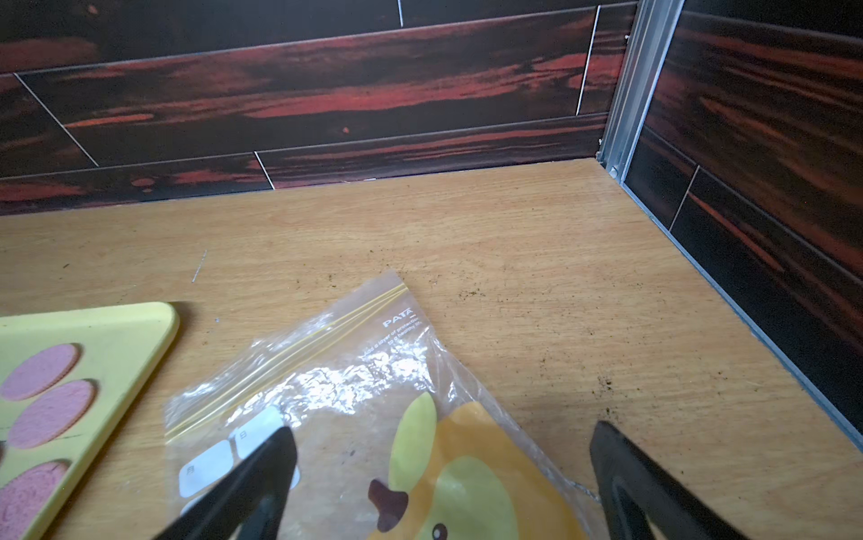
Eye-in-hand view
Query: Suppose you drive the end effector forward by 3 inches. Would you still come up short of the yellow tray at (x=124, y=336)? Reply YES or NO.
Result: YES
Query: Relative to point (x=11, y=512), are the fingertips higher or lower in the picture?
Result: In the picture, the fingertips appear higher than point (x=11, y=512).
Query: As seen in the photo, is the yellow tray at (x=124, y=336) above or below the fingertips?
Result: In the photo, the yellow tray at (x=124, y=336) is above the fingertips.
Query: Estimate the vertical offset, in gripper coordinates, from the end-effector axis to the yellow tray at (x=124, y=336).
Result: The gripper should go 2.9 inches down.
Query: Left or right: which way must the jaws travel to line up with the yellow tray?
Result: Left, no doubt.
